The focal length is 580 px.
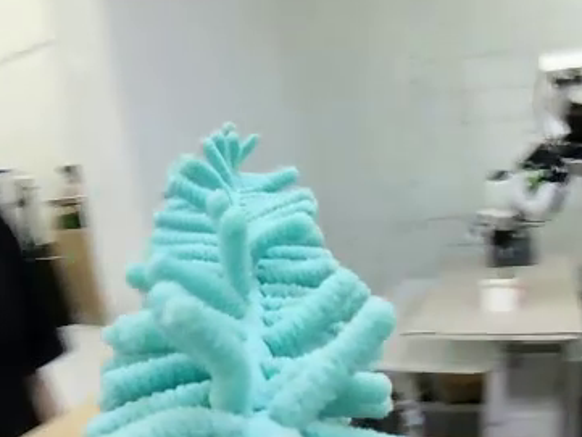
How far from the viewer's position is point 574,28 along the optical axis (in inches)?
115.84

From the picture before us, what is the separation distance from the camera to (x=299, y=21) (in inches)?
138.19

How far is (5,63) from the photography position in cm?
413.3

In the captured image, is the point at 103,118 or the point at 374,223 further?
the point at 374,223

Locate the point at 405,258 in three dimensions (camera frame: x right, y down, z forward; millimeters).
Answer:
(702, 237, 3496)

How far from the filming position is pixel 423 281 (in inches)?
118.35

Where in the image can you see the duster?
[244,400]

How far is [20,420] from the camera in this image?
2.183 feet

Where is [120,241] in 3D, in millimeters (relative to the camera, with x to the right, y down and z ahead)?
(-624, 79, 2060)

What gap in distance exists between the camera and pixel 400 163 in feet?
11.26

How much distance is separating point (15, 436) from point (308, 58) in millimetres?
3179

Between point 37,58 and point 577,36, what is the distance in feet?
12.13

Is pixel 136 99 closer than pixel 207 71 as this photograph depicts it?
Yes

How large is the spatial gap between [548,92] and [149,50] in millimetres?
1793

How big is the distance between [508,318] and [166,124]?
1.44 metres

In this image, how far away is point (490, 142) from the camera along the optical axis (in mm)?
3220

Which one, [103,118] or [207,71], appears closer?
[103,118]

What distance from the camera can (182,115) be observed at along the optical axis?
231.2 centimetres
